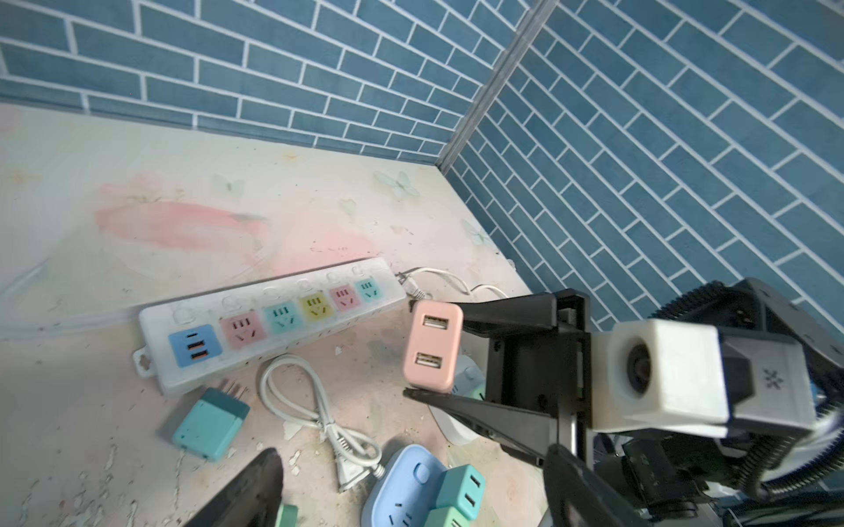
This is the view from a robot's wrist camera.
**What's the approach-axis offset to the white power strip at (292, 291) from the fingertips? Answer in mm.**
Looks like 252 mm.

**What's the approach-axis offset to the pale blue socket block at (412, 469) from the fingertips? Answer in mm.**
Looks like 136 mm.

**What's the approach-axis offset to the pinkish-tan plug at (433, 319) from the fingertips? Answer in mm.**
Looks like 64 mm.

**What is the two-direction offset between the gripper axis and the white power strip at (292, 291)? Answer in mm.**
Shift 145 mm left and 83 mm down.

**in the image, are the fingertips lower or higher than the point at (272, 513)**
In the image, the fingertips appear higher than the point at (272, 513).

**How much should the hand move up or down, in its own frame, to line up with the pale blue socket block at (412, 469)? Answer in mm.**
Shift 223 mm down.

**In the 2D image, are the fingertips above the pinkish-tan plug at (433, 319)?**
No.

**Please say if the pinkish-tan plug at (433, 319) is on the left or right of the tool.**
Right, that's it.

